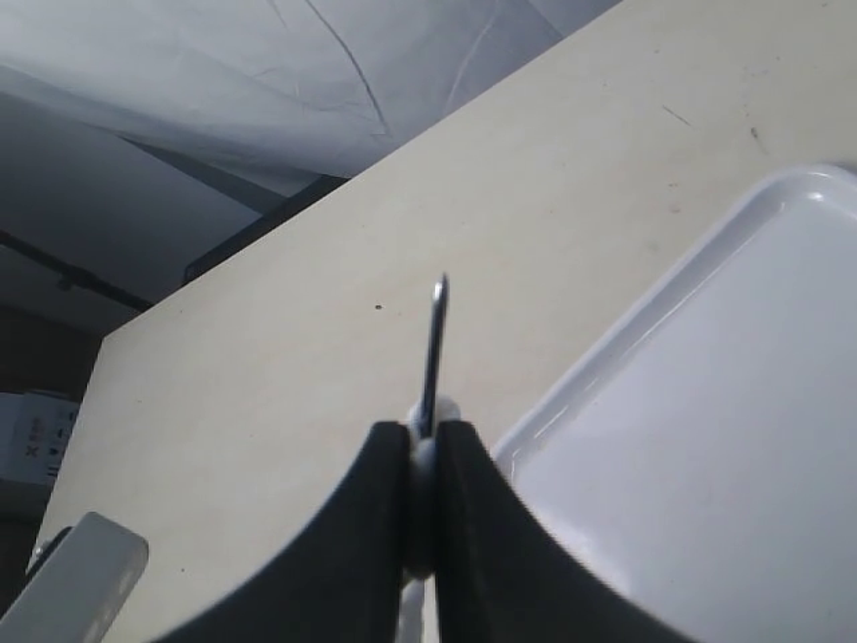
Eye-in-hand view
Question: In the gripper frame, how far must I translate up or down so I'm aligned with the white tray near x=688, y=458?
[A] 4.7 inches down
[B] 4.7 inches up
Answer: A

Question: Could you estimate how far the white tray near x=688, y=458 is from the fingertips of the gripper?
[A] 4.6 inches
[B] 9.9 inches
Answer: B

